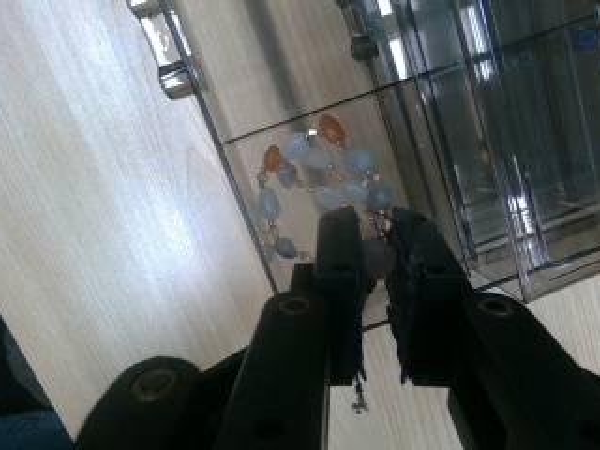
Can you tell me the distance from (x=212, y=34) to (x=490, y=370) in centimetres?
19.6

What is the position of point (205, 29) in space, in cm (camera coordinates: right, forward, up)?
(-4.5, 20.0, 9.5)

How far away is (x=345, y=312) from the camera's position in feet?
0.260

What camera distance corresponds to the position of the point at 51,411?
0.310 m

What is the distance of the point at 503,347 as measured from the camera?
0.196ft

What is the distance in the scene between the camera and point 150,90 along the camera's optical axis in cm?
20.7

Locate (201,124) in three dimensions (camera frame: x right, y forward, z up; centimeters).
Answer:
(-4.9, 21.1, 5.1)

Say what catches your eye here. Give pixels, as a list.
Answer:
- beaded bracelet (317, 182)

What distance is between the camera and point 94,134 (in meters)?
0.209

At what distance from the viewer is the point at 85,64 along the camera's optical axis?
0.203 meters

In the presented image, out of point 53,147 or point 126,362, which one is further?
point 126,362

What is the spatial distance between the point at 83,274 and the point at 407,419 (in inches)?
8.23

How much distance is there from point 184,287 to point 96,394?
0.081m

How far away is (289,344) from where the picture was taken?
0.211 ft

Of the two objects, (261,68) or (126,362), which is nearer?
(261,68)

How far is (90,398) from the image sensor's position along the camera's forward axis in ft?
0.779

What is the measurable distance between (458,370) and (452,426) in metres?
0.223

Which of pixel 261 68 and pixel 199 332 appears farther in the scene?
pixel 199 332
